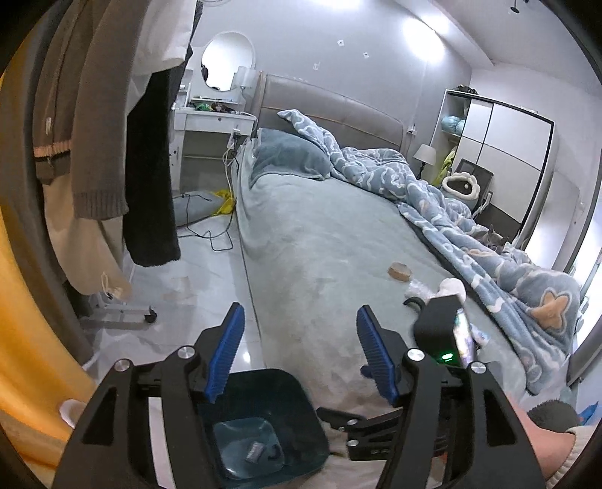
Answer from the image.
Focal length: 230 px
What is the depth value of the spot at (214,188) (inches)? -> It's roughly 69.3 in from the lens.
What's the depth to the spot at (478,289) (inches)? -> 17.6 in, roughly.
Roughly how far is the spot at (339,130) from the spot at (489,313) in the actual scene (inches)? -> Looks like 69.7 in.
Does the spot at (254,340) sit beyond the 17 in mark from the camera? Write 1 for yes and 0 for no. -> 1
